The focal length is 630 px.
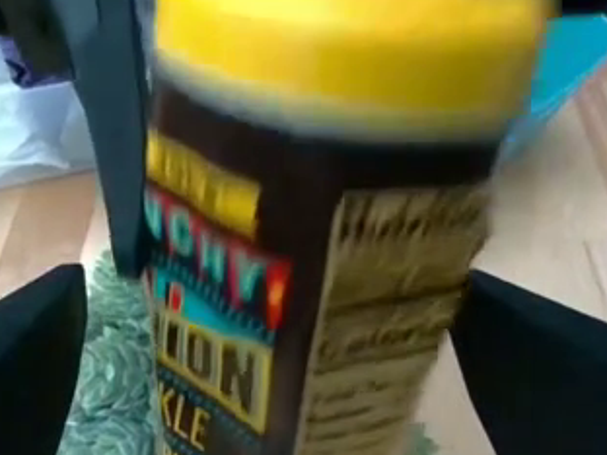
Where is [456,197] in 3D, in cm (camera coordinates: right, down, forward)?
(1.6, -0.3, 7.0)

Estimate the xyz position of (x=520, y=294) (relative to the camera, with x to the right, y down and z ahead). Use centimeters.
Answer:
(3.1, 1.0, 10.0)

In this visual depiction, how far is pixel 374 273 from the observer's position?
72mm

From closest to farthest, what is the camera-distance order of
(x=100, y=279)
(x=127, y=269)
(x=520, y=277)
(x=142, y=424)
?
(x=127, y=269) < (x=142, y=424) < (x=100, y=279) < (x=520, y=277)

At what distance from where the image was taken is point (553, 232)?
16.60 inches

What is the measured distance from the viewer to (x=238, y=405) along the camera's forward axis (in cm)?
8.5

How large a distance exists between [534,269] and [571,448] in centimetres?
33.4

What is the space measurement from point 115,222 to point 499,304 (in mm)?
57

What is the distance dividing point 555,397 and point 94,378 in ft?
0.47

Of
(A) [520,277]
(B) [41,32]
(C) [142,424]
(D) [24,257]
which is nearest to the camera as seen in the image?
(B) [41,32]

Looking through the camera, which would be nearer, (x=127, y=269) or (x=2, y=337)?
(x=2, y=337)

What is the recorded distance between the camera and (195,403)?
0.294ft

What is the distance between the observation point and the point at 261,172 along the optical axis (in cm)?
6.5

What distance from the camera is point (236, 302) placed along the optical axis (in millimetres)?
75

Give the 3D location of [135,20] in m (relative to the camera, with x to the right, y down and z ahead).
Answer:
(-0.029, -0.036, 0.104)

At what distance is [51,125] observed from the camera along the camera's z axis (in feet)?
1.16

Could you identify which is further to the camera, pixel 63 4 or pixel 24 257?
pixel 24 257

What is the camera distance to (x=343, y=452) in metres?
0.09

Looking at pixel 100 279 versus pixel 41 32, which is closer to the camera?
pixel 41 32

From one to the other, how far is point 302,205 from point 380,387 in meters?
0.03

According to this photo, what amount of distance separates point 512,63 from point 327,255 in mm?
26

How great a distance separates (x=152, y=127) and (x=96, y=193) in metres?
0.33

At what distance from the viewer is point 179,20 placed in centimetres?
6.4
